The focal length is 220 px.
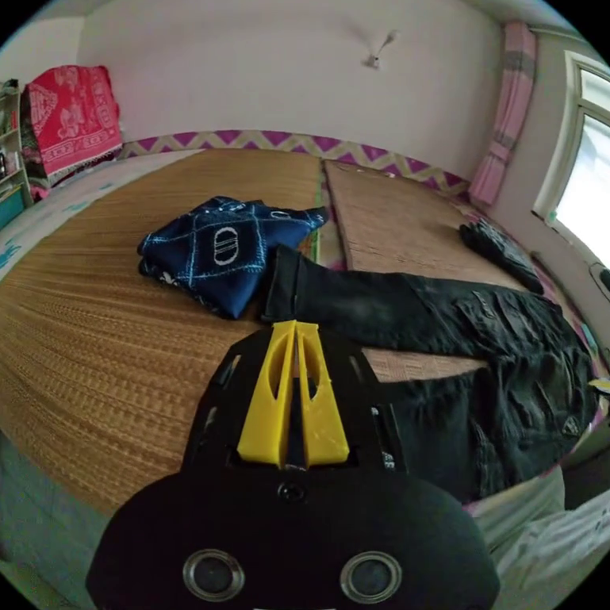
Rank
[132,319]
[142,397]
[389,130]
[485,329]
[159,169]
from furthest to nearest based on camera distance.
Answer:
[389,130] > [159,169] > [485,329] > [132,319] > [142,397]

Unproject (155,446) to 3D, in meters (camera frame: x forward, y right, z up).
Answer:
(0.214, -0.195, -0.179)

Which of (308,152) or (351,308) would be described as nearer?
(351,308)

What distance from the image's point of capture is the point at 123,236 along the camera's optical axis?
56.4 centimetres

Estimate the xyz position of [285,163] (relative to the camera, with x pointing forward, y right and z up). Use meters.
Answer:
(1.470, -0.133, 1.036)

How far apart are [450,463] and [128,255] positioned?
33.46 inches

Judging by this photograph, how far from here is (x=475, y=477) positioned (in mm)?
234

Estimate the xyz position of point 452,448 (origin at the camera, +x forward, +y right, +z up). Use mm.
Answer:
(270, 244, -227)

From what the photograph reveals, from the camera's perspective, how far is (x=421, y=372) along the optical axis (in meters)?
0.382

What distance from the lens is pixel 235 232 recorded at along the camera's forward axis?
45.3 centimetres

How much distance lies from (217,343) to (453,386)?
0.438 meters

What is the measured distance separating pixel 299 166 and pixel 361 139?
1.039 meters

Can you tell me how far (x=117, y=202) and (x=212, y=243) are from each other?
870mm

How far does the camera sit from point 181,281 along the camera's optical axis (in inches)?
15.44

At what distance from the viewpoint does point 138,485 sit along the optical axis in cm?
17.1

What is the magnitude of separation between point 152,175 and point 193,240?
4.146 feet

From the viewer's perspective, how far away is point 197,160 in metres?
1.458

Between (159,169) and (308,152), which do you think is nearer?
(159,169)

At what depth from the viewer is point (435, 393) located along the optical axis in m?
0.343

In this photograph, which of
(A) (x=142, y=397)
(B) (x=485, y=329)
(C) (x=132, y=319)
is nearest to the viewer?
(A) (x=142, y=397)

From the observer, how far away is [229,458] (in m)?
0.055

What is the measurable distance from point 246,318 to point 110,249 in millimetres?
527

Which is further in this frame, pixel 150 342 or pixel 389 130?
pixel 389 130
